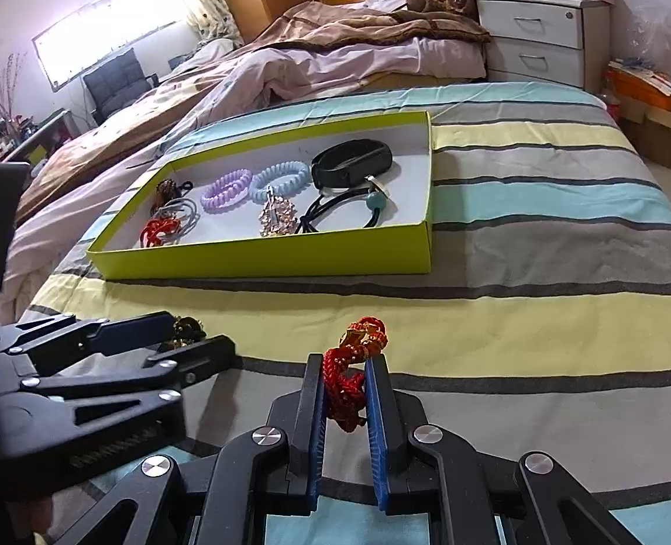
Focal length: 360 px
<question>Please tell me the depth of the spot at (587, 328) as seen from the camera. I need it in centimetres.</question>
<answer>about 13.7 cm</answer>
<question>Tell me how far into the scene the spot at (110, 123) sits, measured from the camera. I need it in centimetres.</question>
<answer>about 150.3 cm</answer>
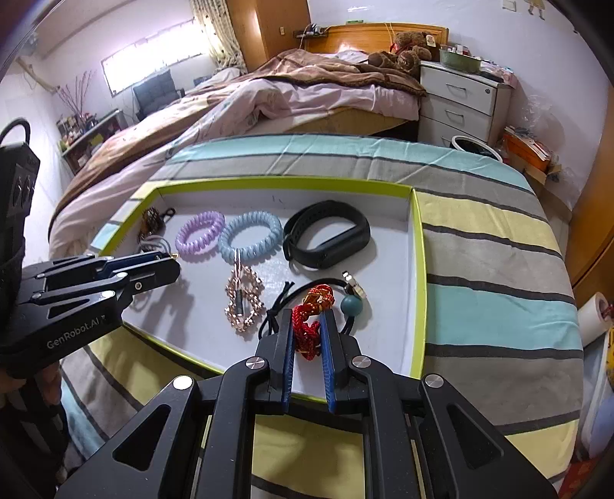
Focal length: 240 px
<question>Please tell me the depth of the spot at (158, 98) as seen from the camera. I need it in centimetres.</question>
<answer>about 171.3 cm</answer>
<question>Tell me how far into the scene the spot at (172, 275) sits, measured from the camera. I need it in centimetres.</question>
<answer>about 15.6 cm</answer>
